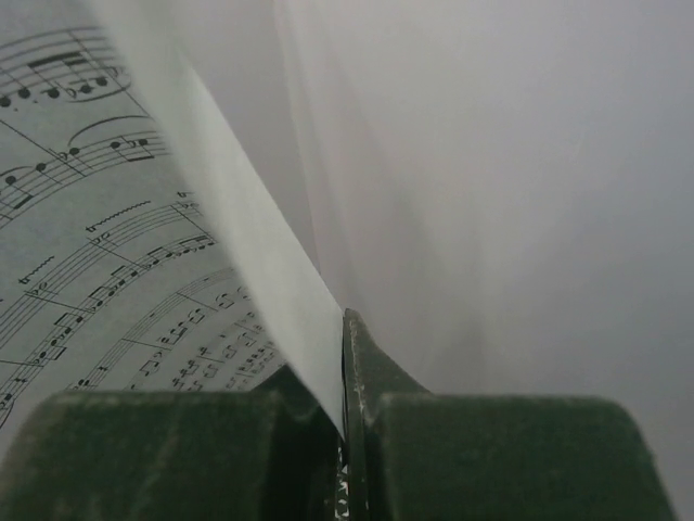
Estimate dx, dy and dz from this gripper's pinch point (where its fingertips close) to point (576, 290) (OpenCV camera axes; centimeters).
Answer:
(14.0, -0.4, 10.7)

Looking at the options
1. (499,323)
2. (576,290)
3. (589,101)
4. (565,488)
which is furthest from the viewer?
(499,323)

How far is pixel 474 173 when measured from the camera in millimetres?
285

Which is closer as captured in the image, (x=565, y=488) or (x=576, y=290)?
(x=565, y=488)

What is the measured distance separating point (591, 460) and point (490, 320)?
0.321m

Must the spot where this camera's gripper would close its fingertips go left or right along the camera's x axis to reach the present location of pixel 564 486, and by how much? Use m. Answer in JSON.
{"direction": "right", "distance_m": 0.017}

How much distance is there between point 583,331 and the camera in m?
0.264

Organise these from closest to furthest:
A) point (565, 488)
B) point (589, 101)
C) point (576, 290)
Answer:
point (565, 488) → point (589, 101) → point (576, 290)

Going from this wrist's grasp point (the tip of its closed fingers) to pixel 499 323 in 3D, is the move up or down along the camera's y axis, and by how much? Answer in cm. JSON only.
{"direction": "down", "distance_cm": 2.6}

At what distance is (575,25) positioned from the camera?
0.634 feet

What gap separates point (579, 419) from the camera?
3.2 centimetres

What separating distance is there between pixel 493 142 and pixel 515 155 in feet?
0.054

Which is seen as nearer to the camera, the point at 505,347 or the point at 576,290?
the point at 576,290

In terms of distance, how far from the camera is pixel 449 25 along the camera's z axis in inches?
9.81

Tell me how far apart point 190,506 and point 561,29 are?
240 millimetres

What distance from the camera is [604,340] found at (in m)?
0.253

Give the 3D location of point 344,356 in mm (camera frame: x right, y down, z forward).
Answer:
(-1, 22, 101)

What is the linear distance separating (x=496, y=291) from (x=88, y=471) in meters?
0.316

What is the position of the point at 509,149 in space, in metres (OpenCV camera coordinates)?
(0.097, -0.069, 0.254)

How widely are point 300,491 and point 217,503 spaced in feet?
0.083

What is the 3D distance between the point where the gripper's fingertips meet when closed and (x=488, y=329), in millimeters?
227

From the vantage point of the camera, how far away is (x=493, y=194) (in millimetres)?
281

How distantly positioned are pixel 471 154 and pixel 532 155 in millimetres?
47

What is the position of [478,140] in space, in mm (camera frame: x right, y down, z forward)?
(83, -79, 270)

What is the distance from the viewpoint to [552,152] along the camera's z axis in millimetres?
229

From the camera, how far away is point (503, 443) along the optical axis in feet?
0.102

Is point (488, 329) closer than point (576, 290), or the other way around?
point (576, 290)
